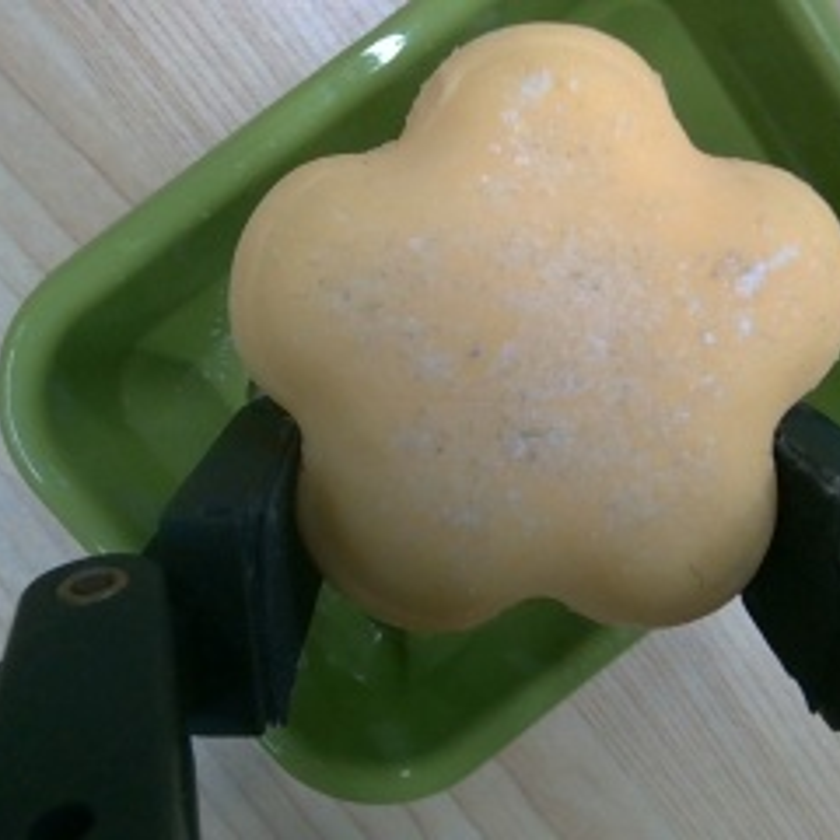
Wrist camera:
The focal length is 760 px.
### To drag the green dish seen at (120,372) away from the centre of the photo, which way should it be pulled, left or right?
left

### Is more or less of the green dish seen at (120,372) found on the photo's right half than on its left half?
less

